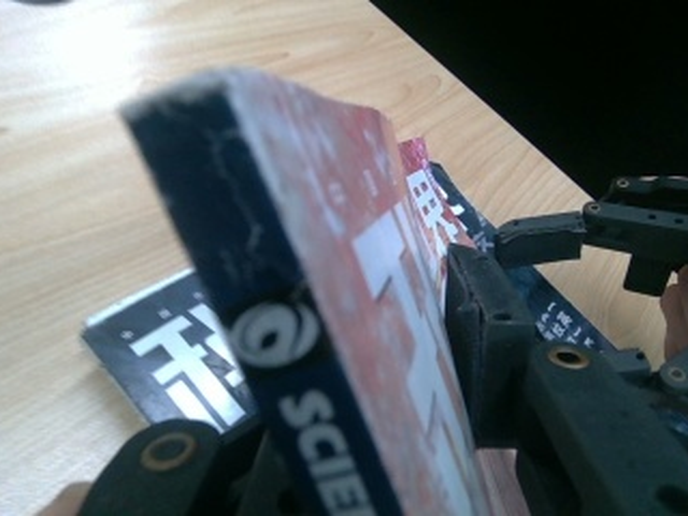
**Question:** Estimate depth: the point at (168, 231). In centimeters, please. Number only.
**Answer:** 21.2

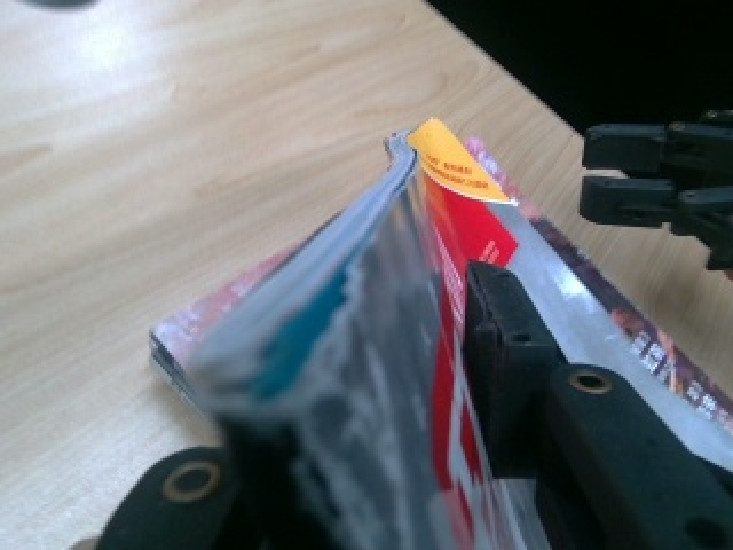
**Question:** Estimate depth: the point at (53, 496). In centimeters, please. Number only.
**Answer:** 16.0

